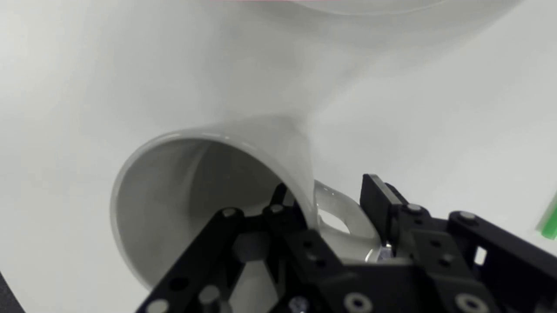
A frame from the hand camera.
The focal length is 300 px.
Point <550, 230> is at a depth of 0.22 m.
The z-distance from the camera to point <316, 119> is 0.21 m.
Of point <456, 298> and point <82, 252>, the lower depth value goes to point <456, 298>.
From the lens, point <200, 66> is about 0.21 m away.
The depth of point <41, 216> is 0.26 m.
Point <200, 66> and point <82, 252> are 0.21 m apart.
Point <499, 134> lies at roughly 0.21 m from the camera.
